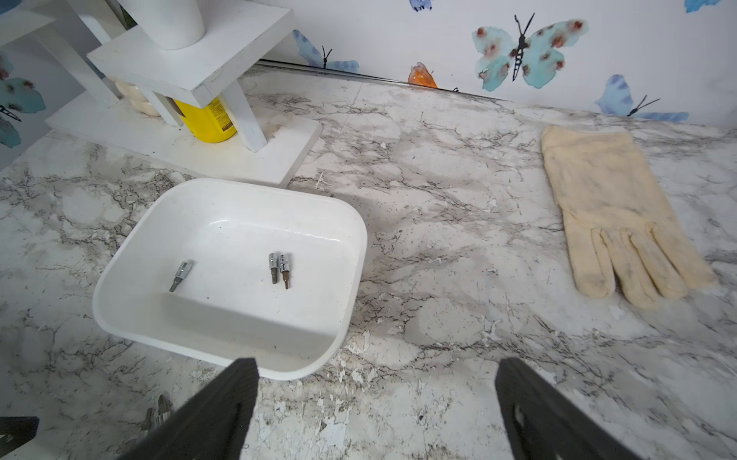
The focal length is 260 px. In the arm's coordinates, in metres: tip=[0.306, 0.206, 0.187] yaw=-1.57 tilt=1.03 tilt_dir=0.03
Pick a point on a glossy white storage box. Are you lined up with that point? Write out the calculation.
Glossy white storage box: at (238, 223)
Where the gripper would land if lowered vertically: (380, 394)
Error right in the image ≈ -0.182 m
Error up in the image ≈ 0.176 m
Image right, in the arm's axes = (cos(yaw), sin(yaw)) = (cos(-1.57), sin(-1.57)) = (0.001, -1.000)
Image up, in the arm's axes = (-sin(yaw), cos(yaw)) = (1.000, 0.001)
Move = error right * image right + error up * image up = -0.182 * (0.001, -1.000) + 0.176 * (1.000, 0.001) = (0.176, 0.182) m
Goal = tip + move = (0.306, 0.206) + (0.176, 0.182) = (0.482, 0.388) m
Length of the move = sqrt(0.176^2 + 0.182^2) = 0.253 m
Lined up (within 0.02 m)? 0.253 >= 0.02, so no
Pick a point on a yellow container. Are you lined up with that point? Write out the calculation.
Yellow container: at (208, 118)
Where the gripper would land if lowered vertically: (380, 394)
Error right in the image ≈ -0.232 m
Error up in the image ≈ 0.299 m
Image right, in the arm's axes = (cos(yaw), sin(yaw)) = (cos(-1.57), sin(-1.57)) = (0.001, -1.000)
Image up, in the arm's axes = (-sin(yaw), cos(yaw)) = (1.000, 0.001)
Move = error right * image right + error up * image up = -0.232 * (0.001, -1.000) + 0.299 * (1.000, 0.001) = (0.299, 0.232) m
Goal = tip + move = (0.306, 0.206) + (0.299, 0.232) = (0.605, 0.438) m
Length of the move = sqrt(0.299^2 + 0.232^2) = 0.378 m
Lined up (within 0.02 m)? 0.378 >= 0.02, so no
